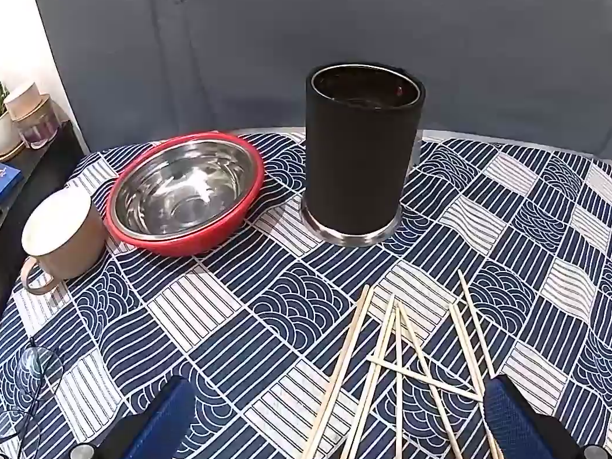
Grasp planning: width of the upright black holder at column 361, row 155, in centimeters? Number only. 10.1
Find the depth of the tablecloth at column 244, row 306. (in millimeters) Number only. 340
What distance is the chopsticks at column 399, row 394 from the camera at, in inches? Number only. 11.6
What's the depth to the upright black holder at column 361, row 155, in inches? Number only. 11.7
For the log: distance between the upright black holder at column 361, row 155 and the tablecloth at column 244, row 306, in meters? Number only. 0.178
